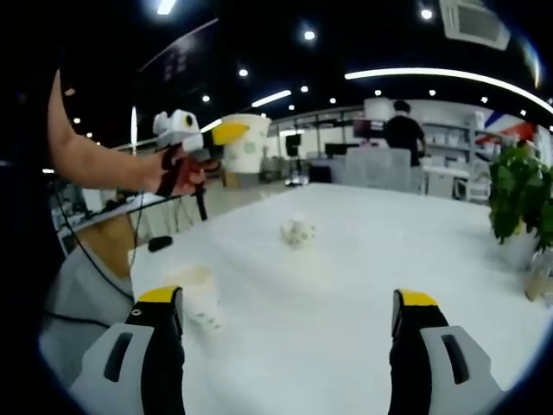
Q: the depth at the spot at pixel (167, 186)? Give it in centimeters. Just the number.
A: 27.6
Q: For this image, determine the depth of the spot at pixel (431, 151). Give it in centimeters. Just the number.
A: 340.1
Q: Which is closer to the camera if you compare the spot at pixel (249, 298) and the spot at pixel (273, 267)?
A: spot at pixel (249, 298)
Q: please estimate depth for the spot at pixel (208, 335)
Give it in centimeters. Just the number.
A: 21.6
